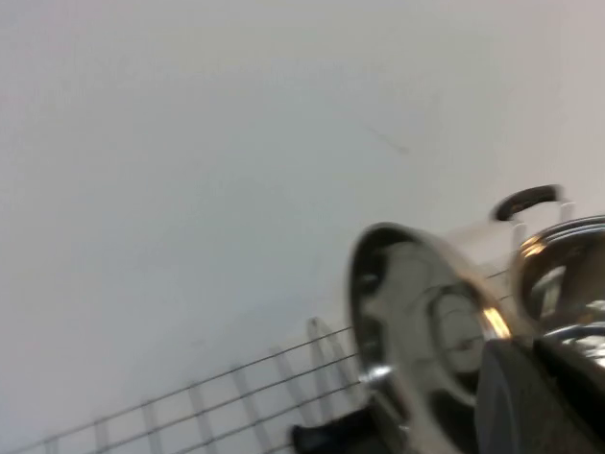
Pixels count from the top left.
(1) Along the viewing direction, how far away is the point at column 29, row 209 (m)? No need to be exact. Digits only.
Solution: 0.46
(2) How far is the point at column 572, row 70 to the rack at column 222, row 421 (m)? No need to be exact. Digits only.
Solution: 0.51
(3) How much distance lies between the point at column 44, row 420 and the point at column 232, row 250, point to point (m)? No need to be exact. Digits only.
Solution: 0.26
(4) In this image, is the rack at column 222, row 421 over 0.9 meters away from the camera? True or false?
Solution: False
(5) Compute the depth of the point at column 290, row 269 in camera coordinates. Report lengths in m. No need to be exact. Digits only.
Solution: 0.59
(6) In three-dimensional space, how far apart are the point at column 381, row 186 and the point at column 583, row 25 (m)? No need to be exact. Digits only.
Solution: 0.24
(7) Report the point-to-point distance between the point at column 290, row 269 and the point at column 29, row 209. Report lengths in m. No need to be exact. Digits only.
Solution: 0.25
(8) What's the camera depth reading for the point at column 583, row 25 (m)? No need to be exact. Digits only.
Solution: 0.56
